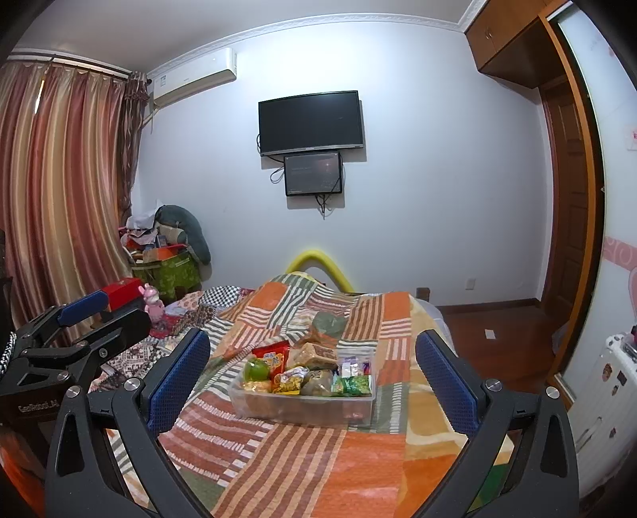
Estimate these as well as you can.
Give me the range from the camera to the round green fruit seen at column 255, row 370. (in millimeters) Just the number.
409
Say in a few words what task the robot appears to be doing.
Reaching toward a bin of snacks on a bed
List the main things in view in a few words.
Bed, patterned blanket, bin of snacks, wall-mounted screen, air conditioner, striped curtains, door, gripper jaws
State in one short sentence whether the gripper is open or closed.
The gripper is open.
